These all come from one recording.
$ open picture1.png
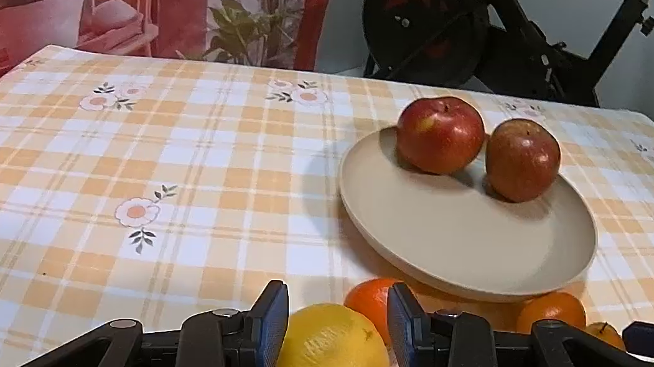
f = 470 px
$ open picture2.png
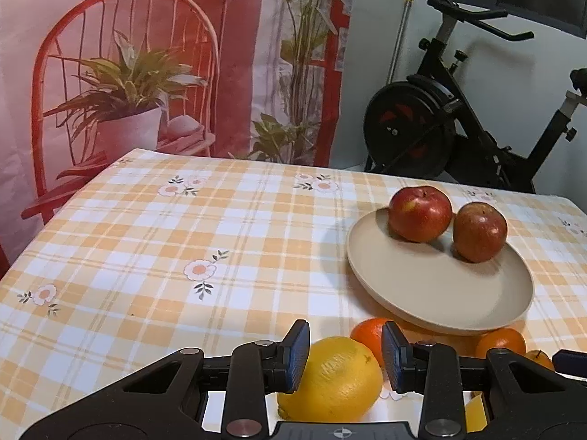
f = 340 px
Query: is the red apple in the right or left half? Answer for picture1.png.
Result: Right.
